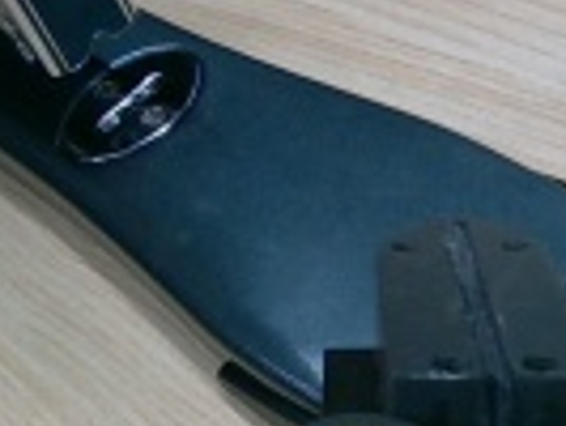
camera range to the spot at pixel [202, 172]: 6 inches
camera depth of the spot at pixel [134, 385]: 6 inches
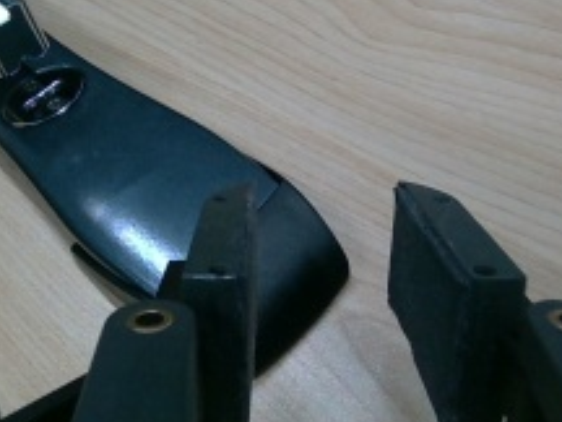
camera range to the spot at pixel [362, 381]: 5 inches
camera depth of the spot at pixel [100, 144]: 6 inches
